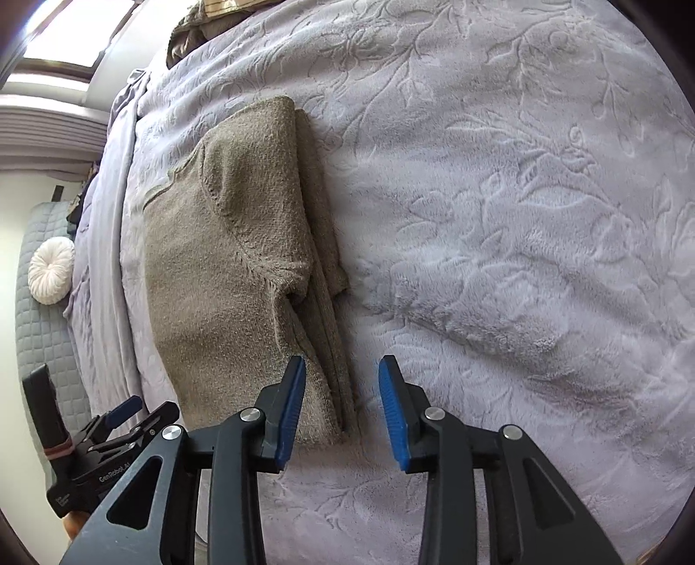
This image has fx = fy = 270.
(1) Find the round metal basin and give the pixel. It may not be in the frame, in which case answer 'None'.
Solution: None
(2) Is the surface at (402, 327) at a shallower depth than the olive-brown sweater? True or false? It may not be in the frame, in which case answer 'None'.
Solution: true
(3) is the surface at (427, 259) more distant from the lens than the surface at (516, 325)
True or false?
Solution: true
